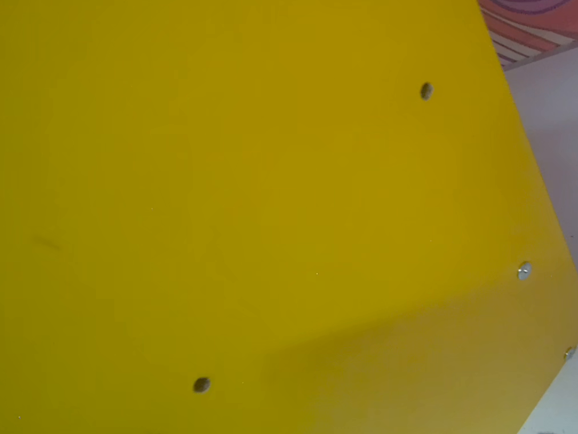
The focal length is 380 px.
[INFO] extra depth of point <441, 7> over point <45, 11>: 0.04m.
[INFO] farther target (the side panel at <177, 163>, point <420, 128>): Point <420, 128>.
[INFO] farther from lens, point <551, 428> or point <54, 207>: Point <551, 428>.
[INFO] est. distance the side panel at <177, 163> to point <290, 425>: 0.11m.
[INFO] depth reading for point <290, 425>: 0.16m.
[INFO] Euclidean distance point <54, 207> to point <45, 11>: 0.04m.
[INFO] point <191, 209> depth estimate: 0.11m.
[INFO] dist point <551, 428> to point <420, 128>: 0.27m.
